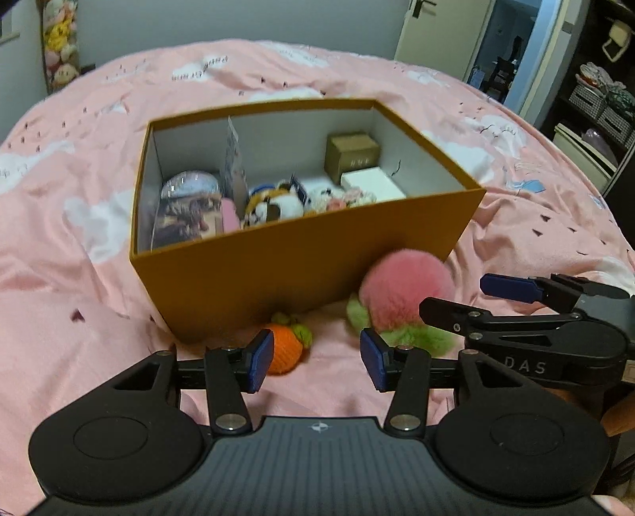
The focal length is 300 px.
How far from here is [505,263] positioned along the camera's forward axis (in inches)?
11.48

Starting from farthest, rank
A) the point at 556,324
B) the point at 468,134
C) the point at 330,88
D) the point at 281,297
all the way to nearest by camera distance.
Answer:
1. the point at 330,88
2. the point at 468,134
3. the point at 281,297
4. the point at 556,324

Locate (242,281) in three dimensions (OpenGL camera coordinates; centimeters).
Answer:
(-5.4, -1.1, -20.5)

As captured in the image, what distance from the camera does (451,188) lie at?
0.938 ft

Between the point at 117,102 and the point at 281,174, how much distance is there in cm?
46.9

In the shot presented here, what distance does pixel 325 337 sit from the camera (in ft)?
0.847

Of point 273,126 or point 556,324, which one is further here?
point 273,126

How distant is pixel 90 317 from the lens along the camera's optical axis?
0.467ft

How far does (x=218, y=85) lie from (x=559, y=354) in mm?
805

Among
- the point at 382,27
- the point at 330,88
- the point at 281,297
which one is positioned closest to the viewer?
the point at 281,297

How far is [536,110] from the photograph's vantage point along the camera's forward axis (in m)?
1.516

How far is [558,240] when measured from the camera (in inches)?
10.35

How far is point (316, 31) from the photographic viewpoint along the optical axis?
164.7cm

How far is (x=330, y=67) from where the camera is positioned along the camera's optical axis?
0.831 meters

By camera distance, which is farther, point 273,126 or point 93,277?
point 273,126

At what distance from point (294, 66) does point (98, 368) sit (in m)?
0.874

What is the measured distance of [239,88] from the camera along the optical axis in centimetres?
60.9

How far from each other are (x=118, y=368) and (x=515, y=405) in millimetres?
170

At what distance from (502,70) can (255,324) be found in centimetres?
522.7

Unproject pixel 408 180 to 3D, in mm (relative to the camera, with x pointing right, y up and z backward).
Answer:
(112, 106, -350)

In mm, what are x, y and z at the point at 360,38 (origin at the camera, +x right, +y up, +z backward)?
(313, 1720, -1744)

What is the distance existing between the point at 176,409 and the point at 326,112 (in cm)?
37.8

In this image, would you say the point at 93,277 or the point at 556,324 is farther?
the point at 93,277
